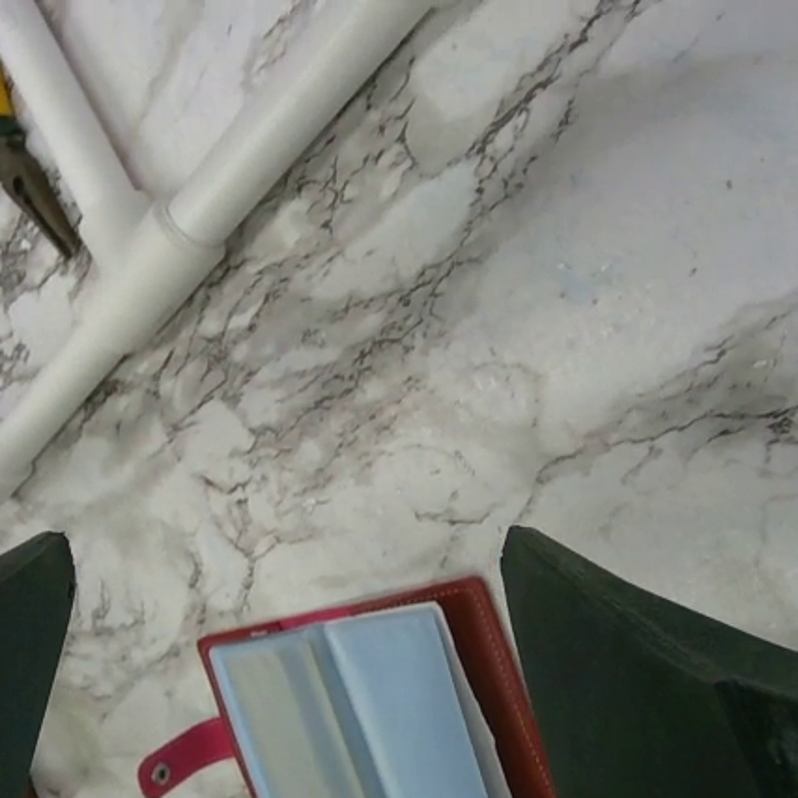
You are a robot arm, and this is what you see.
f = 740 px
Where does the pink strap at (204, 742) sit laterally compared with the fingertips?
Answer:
left by 48mm
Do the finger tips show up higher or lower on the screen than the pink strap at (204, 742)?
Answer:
higher
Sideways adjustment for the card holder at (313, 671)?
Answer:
right by 6mm
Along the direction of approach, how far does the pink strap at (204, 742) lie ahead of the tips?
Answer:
43mm
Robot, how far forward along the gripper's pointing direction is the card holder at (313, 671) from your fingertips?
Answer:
47mm
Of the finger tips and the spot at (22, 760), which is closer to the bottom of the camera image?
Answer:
the spot at (22, 760)
